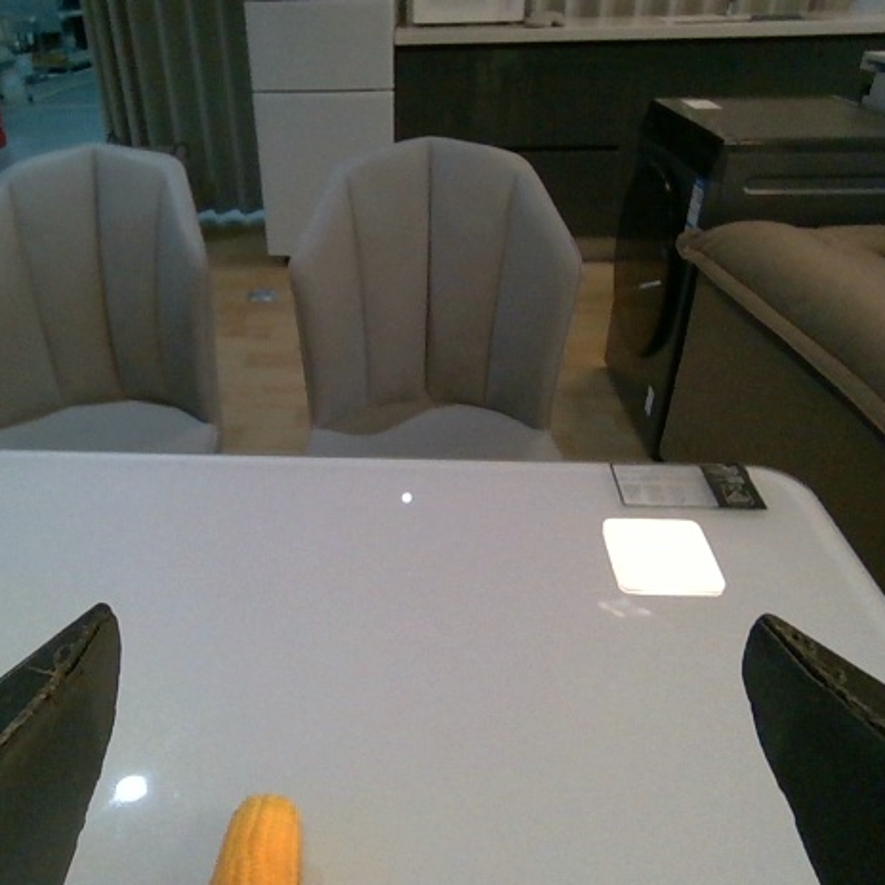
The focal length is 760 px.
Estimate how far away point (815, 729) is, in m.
0.086
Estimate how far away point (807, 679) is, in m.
0.086
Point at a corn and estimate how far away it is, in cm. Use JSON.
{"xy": [254, 857], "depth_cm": 36.9}
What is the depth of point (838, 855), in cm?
8.3
